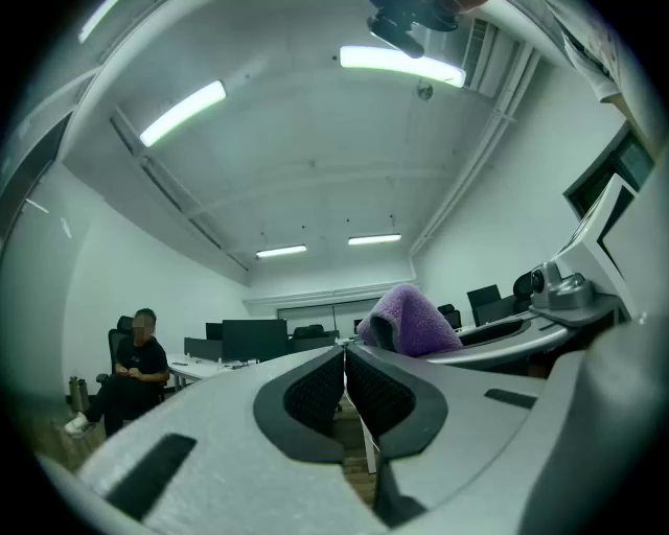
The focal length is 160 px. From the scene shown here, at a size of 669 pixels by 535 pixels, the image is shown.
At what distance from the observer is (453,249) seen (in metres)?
2.919

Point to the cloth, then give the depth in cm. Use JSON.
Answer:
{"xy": [413, 319], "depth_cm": 9.9}

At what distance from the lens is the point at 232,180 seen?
2.296 metres

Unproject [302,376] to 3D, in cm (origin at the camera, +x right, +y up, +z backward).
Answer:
(-1.8, -5.2, -6.5)

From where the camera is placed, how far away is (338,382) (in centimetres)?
9.5

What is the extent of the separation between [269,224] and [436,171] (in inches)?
144.94

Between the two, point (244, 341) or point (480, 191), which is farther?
point (480, 191)

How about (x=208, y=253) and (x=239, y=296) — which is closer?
(x=208, y=253)

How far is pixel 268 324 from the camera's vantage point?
4.401ft

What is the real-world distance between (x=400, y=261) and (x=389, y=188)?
2256mm

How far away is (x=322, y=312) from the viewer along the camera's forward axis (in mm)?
4571

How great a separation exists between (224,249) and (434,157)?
17.571 feet

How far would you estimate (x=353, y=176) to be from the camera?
243.8 cm

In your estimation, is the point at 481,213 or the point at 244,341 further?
the point at 481,213

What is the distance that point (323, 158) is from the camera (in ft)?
7.318

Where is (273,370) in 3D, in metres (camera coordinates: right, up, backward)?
(-0.034, -0.053, -0.069)

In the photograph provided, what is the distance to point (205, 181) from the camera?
214.3 cm

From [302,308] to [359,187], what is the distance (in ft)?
12.009
